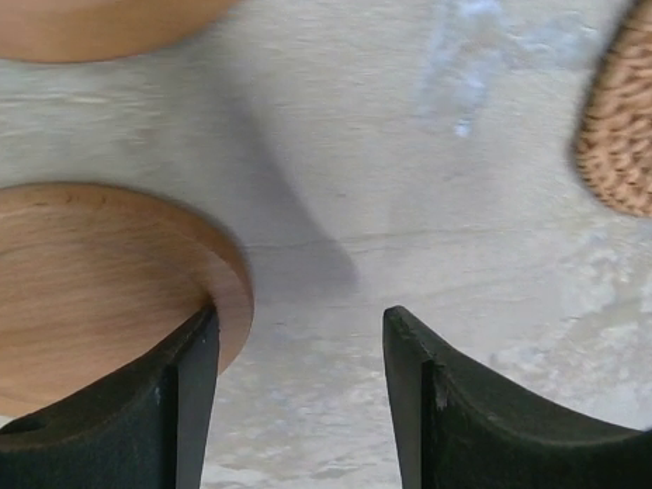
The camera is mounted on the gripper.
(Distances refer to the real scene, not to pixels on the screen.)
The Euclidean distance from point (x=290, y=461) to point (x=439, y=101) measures 18 centimetres.
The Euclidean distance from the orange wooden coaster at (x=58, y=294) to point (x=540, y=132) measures 12 centimetres.
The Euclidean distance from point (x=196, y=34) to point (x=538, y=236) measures 12 centimetres.
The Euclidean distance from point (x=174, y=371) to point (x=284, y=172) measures 5 centimetres.
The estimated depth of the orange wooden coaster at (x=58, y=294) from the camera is 13 centimetres.
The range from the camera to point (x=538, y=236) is 17 centimetres.
